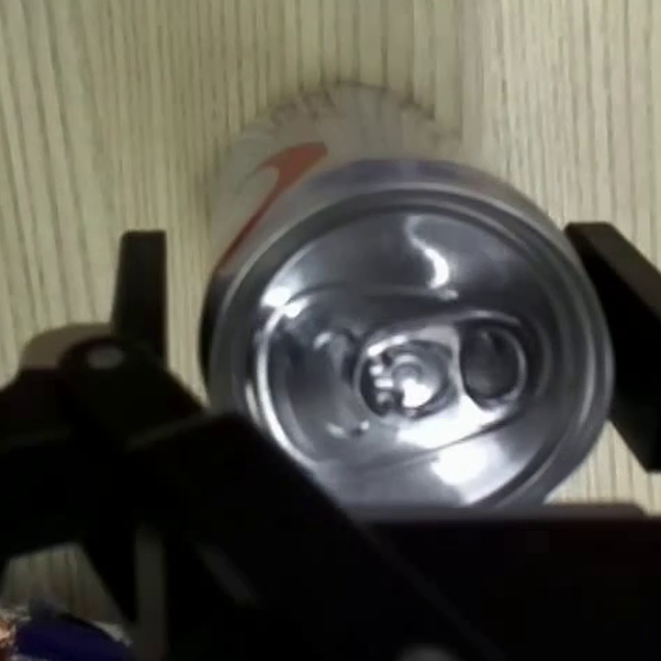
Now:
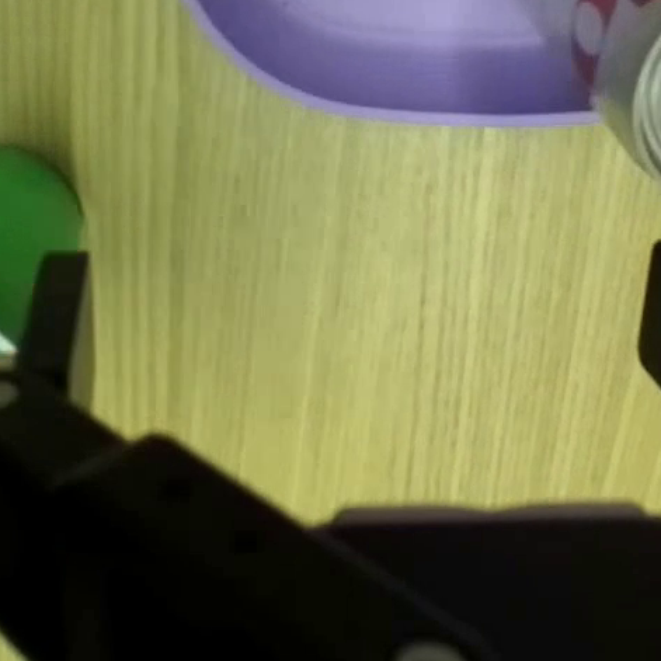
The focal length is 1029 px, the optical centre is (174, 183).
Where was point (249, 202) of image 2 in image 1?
out of view
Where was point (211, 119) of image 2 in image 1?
out of view
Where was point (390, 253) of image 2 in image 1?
out of view
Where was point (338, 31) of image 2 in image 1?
out of view
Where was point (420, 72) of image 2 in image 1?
out of view
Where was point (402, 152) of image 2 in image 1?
out of view
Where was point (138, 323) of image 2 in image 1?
out of view
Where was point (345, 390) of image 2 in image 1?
out of view
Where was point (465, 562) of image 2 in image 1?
on the gripper
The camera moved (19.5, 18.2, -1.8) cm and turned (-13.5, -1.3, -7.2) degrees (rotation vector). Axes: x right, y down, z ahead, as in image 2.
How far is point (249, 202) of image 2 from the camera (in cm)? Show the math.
In image 1: out of view, so can't triangulate
Depth by eye: about 34.0 cm
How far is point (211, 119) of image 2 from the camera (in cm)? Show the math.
In image 1: out of view, so can't triangulate
Depth by eye: about 32.9 cm
